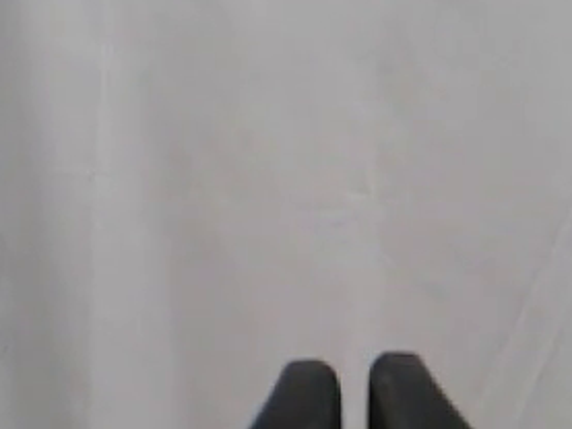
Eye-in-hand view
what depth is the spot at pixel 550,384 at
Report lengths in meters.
roughly 0.701 meters
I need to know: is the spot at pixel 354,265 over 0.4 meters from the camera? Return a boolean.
true
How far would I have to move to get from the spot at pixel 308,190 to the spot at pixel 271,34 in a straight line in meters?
roughly 0.117 meters
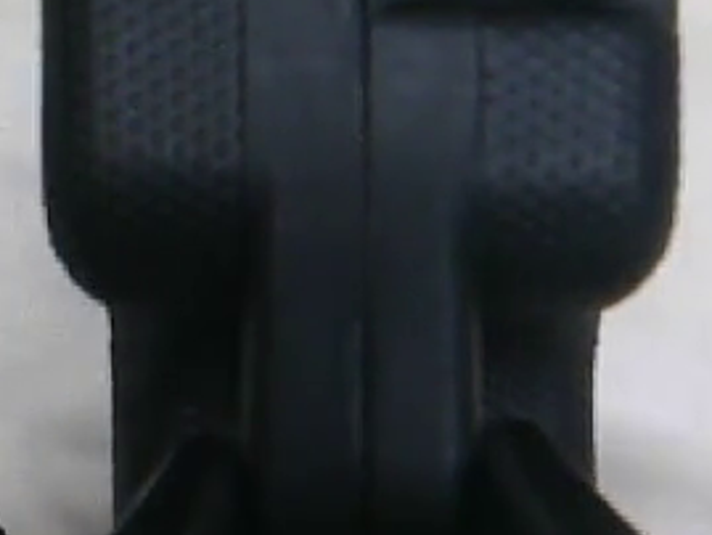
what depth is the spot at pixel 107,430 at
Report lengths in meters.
roughly 0.318 meters
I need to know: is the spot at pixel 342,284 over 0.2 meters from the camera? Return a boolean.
false
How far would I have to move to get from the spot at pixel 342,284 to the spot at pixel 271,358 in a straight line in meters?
roughly 0.009 meters
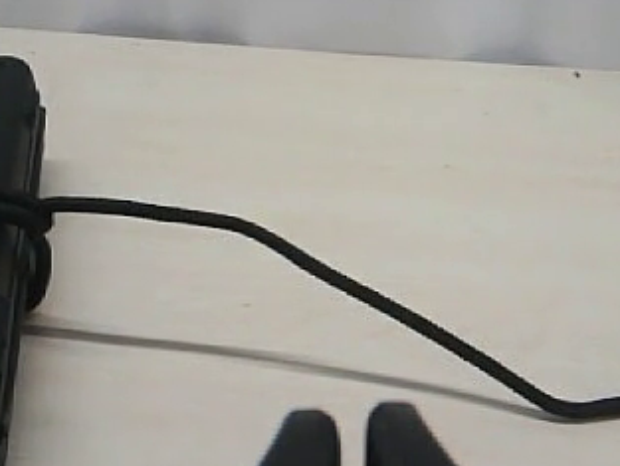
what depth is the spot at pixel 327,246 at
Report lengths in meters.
roughly 0.495 meters
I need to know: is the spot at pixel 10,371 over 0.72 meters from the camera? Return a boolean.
false
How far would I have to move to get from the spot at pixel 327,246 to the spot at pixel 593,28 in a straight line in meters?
roughly 0.323 meters
